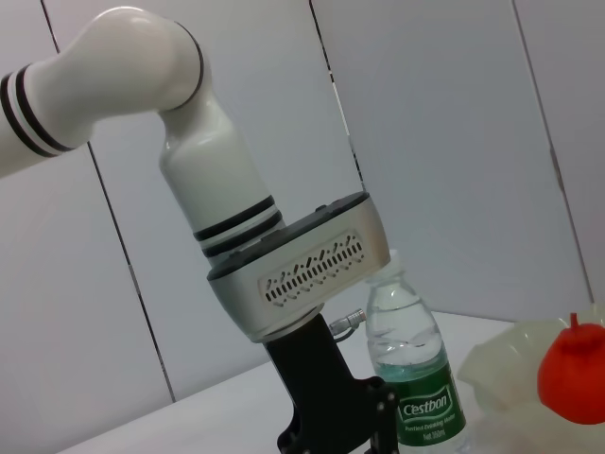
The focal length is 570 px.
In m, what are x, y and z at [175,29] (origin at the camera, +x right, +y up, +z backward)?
(-0.080, 0.119, -0.345)

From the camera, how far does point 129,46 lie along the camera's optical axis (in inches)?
12.96

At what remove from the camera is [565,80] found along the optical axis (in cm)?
58.3

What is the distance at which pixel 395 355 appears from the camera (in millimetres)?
446

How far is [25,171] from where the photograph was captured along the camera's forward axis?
0.789 meters

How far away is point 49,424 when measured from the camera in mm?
799

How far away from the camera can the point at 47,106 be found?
0.354 m

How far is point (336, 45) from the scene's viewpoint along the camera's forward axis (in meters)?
0.922

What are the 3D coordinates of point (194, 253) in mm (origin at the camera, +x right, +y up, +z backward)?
(-175, -39, -874)

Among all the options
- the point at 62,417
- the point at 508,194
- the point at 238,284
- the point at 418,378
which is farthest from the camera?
the point at 62,417

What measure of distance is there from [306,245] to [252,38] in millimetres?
650

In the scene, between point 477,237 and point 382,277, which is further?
point 477,237

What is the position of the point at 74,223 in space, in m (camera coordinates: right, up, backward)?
(-0.330, 0.007, -0.812)

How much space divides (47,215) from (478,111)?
1.934 feet

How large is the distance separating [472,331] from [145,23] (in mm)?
595

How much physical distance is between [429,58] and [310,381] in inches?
20.65

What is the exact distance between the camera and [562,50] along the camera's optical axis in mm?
576

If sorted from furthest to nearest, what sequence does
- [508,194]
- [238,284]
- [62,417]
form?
1. [62,417]
2. [508,194]
3. [238,284]

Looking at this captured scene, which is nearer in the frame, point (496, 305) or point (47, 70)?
point (47, 70)

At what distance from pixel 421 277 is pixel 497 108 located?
13.10 inches

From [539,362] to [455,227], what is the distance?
0.982 ft

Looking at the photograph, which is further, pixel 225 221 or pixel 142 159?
pixel 142 159

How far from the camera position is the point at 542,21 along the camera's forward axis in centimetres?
58.6
